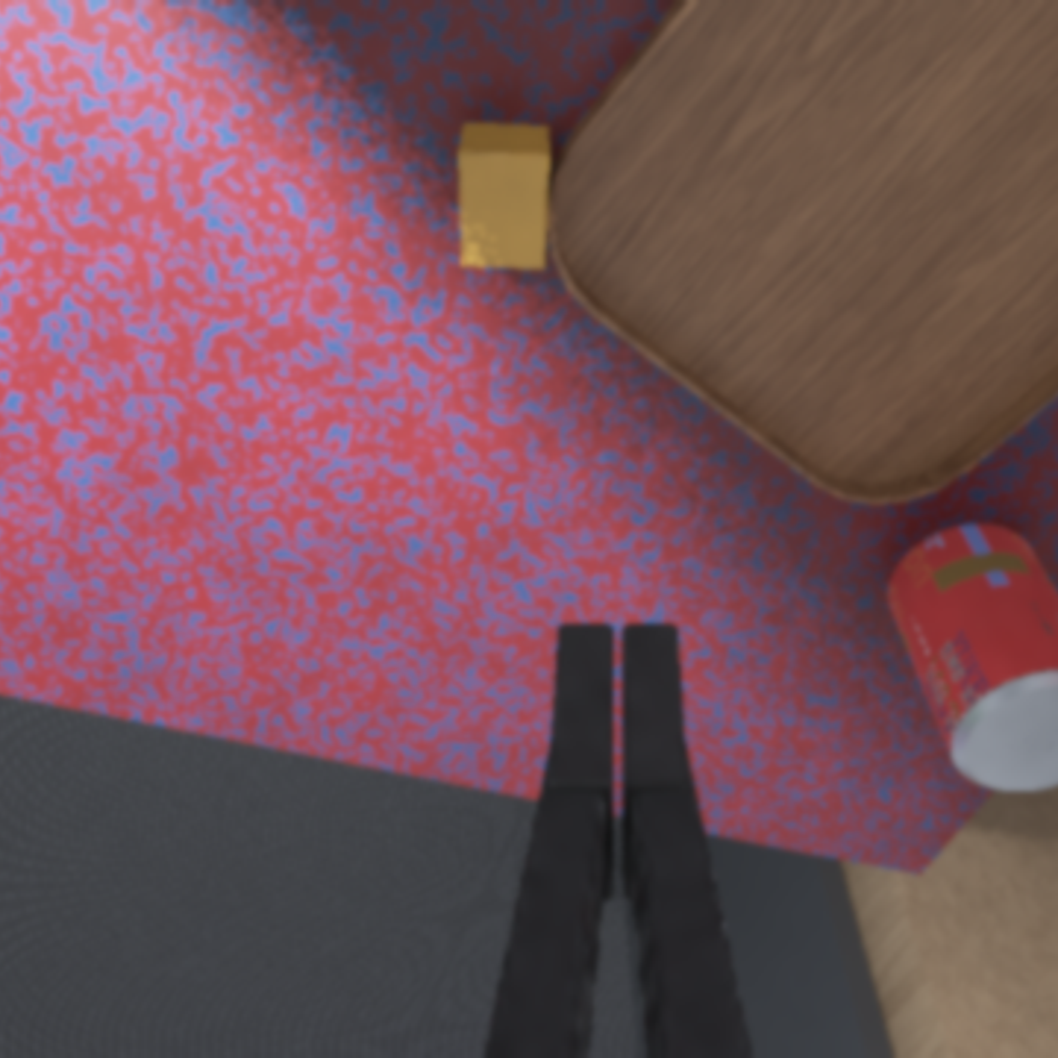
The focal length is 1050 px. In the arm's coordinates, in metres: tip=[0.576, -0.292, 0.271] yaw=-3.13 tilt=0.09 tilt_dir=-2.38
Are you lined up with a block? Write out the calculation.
Block: at (504, 195)
Spot straight below the gripper: (562, 64)
Gap right in the picture ≈ -0.022 m
Gap up in the picture ≈ -0.035 m
Picture right, in the arm's axes = (cos(yaw), sin(yaw)) = (cos(-3.13), sin(-3.13)) = (-1.000, -0.012)
Picture up, in the arm's axes = (-sin(yaw), cos(yaw)) = (0.012, -1.000)
Move = gap right × picture right + gap up × picture up = -0.022 × (-1.000, -0.012) + (-0.035) × (0.012, -1.000) = (0.022, 0.035) m
Goal = tip + move = (0.576, -0.292) + (0.022, 0.035) = (0.598, -0.257) m
Length of the move = √(0.022² + 0.035²) = 0.041 m
Lined up (within 0.02 m)? 0.041 ≥ 0.02, so no
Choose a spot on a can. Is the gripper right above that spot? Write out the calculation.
Can: at (1003, 659)
Spot straight below the gripper: (562, 64)
Gap right in the picture ≈ 0.176 m
Gap up in the picture ≈ -0.216 m
Picture right, in the arm's axes = (cos(yaw), sin(yaw)) = (cos(-3.13), sin(-3.13)) = (-1.000, -0.012)
Picture up, in the arm's axes = (-sin(yaw), cos(yaw)) = (0.012, -1.000)
Move = gap right × picture right + gap up × picture up = 0.176 × (-1.000, -0.012) + (-0.216) × (0.012, -1.000) = (-0.179, 0.214) m
Goal = tip + move = (0.576, -0.292) + (-0.179, 0.214) = (0.397, -0.078) m
Length of the move = √((-0.179)² + 0.214²) = 0.279 m
Lined up (within 0.02 m)? 0.279 ≥ 0.02, so no
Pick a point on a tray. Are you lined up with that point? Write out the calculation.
Tray: at (950, 198)
Spot straight below the gripper: (562, 64)
Gap right in the picture ≈ 0.151 m
Gap up in the picture ≈ -0.052 m
Picture right, in the arm's axes = (cos(yaw), sin(yaw)) = (cos(-3.13), sin(-3.13)) = (-1.000, -0.012)
Picture up, in the arm's axes = (-sin(yaw), cos(yaw)) = (0.012, -1.000)
Move = gap right × picture right + gap up × picture up = 0.151 × (-1.000, -0.012) + (-0.052) × (0.012, -1.000) = (-0.152, 0.050) m
Goal = tip + move = (0.576, -0.292) + (-0.152, 0.050) = (0.424, -0.242) m
Length of the move = √((-0.152)² + 0.050²) = 0.160 m
Lined up (within 0.02 m)? 0.160 ≥ 0.02, so no
